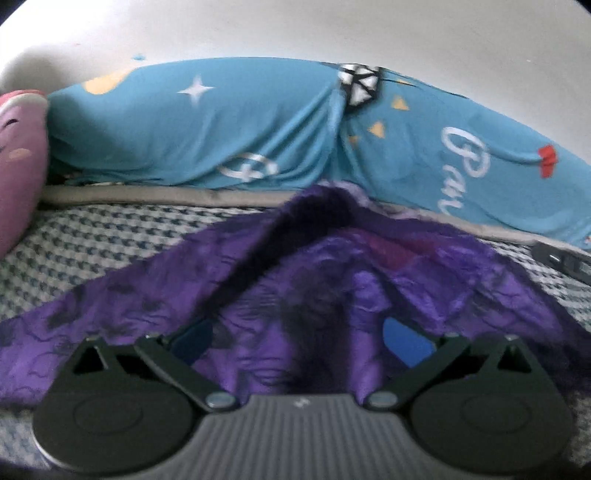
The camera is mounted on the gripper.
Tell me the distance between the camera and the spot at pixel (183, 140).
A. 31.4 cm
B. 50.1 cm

A

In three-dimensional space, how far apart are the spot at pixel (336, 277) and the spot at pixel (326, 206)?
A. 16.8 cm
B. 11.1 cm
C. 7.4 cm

C

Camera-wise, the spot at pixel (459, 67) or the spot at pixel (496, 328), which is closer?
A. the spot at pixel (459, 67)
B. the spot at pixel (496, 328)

B

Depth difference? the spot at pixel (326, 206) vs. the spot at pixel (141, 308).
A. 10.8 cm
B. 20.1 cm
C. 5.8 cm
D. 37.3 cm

C

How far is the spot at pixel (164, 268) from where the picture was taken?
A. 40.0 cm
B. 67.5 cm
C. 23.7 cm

C

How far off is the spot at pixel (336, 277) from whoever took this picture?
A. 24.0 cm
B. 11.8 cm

A

